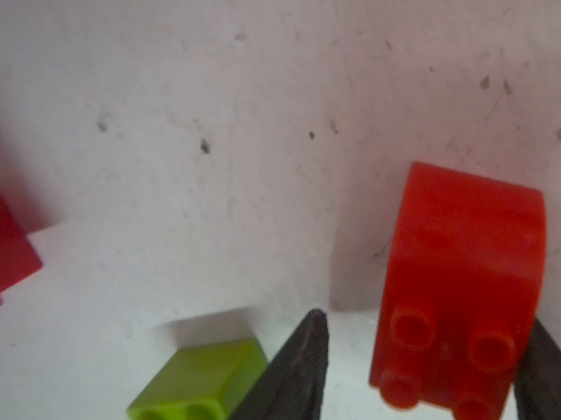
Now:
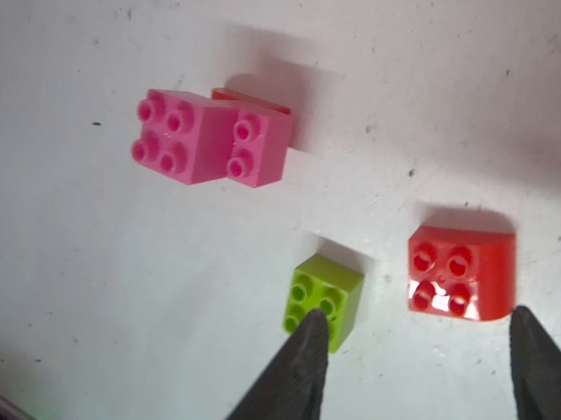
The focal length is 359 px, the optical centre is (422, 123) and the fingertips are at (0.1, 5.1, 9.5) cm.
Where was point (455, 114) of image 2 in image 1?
[196, 0]
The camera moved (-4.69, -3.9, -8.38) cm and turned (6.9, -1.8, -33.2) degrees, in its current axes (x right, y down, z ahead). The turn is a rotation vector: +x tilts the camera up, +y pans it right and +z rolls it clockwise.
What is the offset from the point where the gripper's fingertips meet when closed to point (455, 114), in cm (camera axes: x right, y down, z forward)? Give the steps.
Match in image 1: (196, 0)
Lens distortion: small
With the camera's turn undone = (196, 0) rotated by (-6.9, 1.8, 33.2) degrees = (307, -47)
Shift in y = -47 - 114 = -161 px
Pixels from centre = -47 - 123 = -170 px
Depth = (focal length × move down - pixels from centre × move ahead) / shift = (359 × (-3.9) - (-170) × (-8.38)) / (-161) = (-1400.1 - 1424.6) / (-161) = -2824.7 / (-161) = 17.5 cm
Right of the camera = (x - centre x) × depth / focal length = (455 - 422) × 17.5 / 359 = 1.6 cm
Down from the camera = (y - centre y) × depth / focal length = (114 - 123) × 17.5 / 359 = -0.4 cm
From the fingertips = (right, down, depth) - fingertips = (1.6, -0.4, 17.5) - (0.1, 5.1, 9.5) = (1.5, -5.5, 8.0) cm
Between the fingers? no
